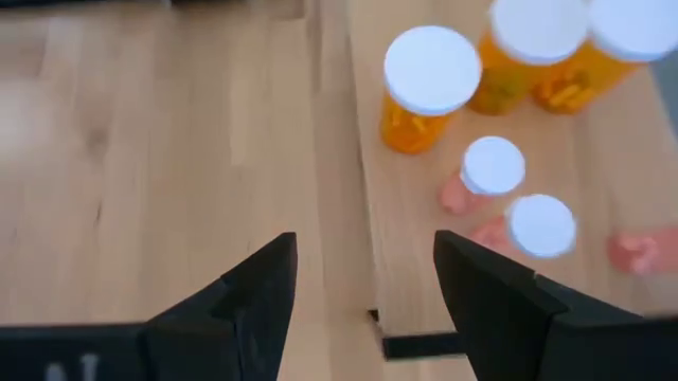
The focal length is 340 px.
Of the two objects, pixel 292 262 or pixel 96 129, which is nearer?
pixel 292 262

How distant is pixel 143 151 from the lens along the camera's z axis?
388 millimetres

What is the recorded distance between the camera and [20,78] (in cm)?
42.1

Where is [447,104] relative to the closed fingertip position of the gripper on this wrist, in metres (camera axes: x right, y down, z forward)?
(0.041, -0.058, 0.051)

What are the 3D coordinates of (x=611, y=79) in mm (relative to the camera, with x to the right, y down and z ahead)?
(156, -62, 193)

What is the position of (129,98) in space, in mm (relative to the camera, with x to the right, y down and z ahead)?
(-247, -108, 407)

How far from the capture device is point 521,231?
15.0 centimetres

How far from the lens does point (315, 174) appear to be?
0.373 m

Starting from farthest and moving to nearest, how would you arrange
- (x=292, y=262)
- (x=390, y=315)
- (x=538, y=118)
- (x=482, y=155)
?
(x=538, y=118) > (x=390, y=315) > (x=482, y=155) > (x=292, y=262)

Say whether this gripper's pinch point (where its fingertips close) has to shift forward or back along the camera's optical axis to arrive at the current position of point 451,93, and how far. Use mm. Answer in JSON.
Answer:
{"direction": "forward", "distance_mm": 53}

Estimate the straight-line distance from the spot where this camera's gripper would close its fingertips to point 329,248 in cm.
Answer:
24.5

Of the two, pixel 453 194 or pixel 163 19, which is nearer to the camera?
pixel 453 194

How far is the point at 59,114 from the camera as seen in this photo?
406 mm

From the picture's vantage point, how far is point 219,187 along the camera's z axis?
37.3 centimetres

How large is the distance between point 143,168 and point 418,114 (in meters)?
0.333

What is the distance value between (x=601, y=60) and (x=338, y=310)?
27.8 centimetres

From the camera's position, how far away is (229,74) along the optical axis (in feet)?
1.348

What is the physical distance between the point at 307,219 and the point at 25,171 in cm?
32.9

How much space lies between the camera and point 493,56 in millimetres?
183

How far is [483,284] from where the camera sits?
0.261 feet

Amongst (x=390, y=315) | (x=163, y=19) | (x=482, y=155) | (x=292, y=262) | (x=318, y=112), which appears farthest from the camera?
(x=163, y=19)

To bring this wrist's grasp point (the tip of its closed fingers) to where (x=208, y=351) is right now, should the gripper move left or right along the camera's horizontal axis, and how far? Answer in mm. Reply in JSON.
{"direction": "left", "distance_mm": 28}

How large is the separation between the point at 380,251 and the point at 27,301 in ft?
1.237

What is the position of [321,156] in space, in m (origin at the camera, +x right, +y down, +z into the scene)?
(-0.016, -0.036, 0.378)

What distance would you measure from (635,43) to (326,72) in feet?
0.962

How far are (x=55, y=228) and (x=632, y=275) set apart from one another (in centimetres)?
50.3
